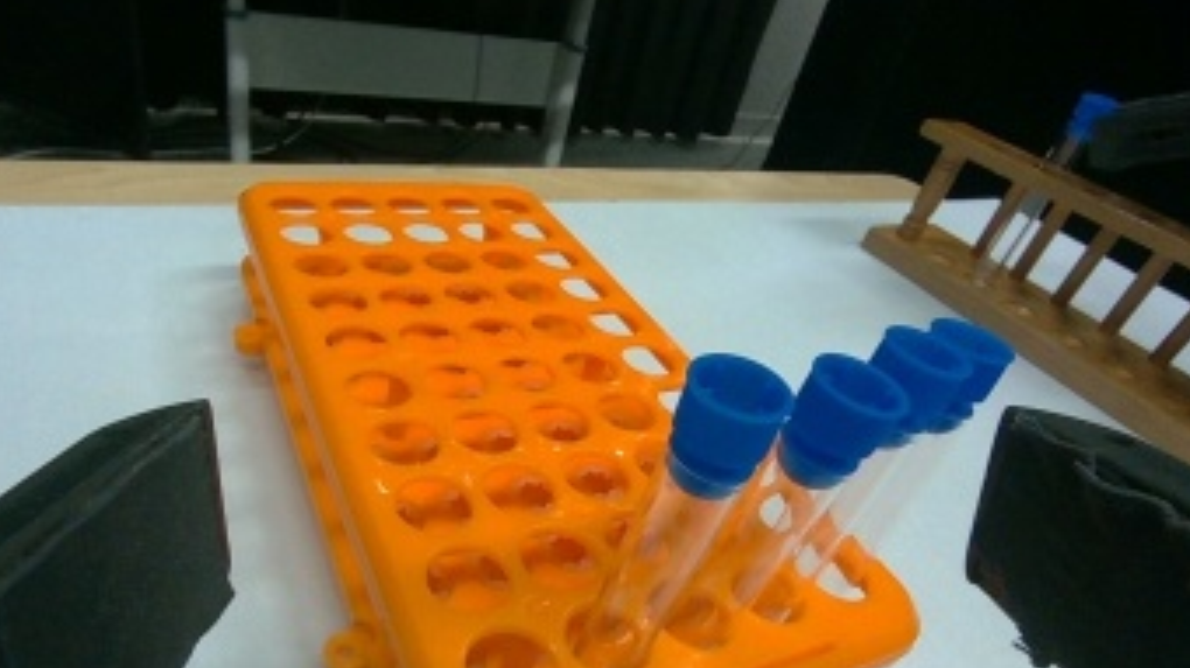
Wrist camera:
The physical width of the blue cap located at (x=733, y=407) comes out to 0.014 m.
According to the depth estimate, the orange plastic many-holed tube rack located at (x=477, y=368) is 0.225 m from the camera.
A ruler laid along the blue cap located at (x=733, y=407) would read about 0.022 m.
